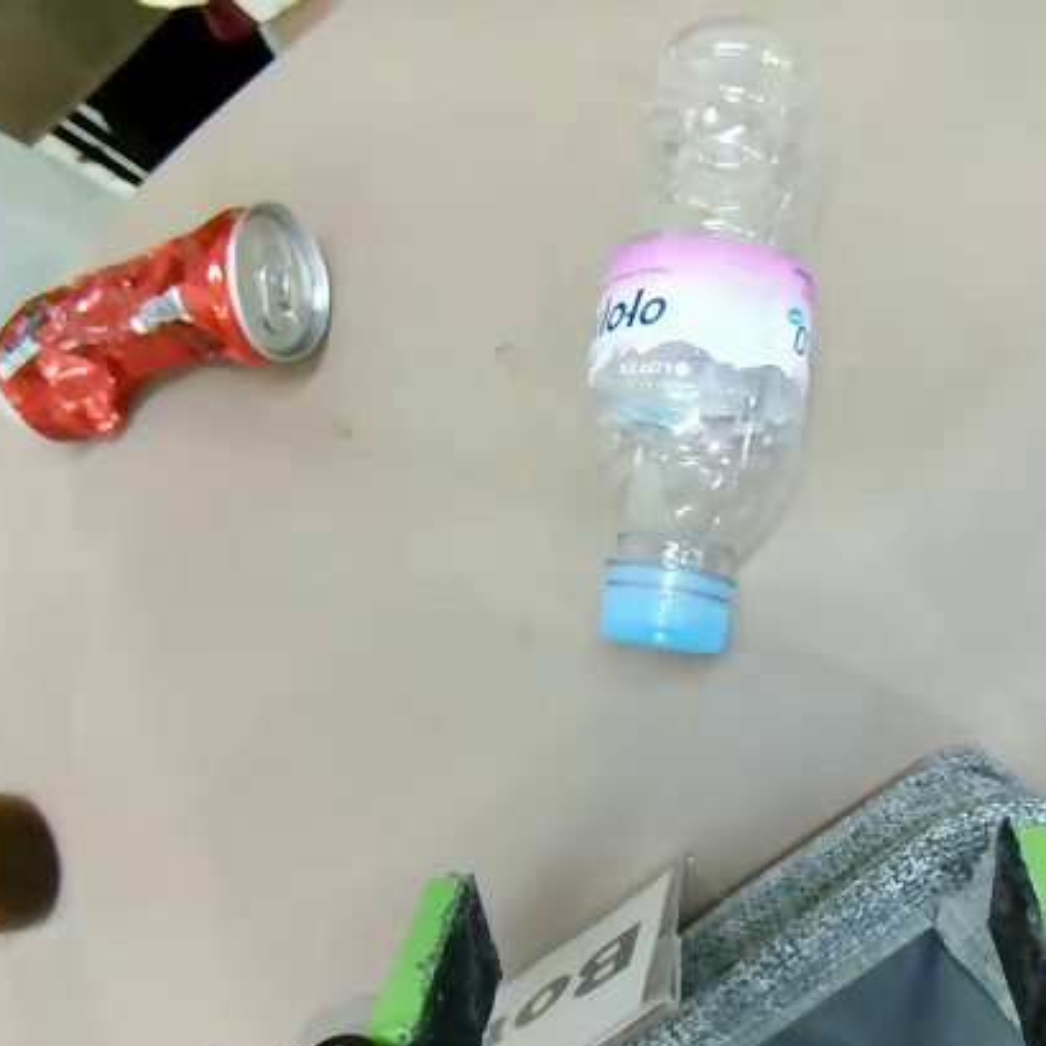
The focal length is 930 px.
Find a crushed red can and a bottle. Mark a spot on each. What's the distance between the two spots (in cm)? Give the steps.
Crushed red can: at (233, 292), depth ≈ 24.8 cm
Bottle: at (697, 358), depth ≈ 20.5 cm
Difference in the image plane ≈ 13.4 cm
Depth difference = 24.8 − 20.5 = 4.3 cm
Straight-line distance = √(difference in the image plane² + depth difference²) = √(13.4² + 4.3²) = 14.1 cm
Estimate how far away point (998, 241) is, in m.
0.24
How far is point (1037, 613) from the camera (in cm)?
22.6
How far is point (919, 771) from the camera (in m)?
0.23
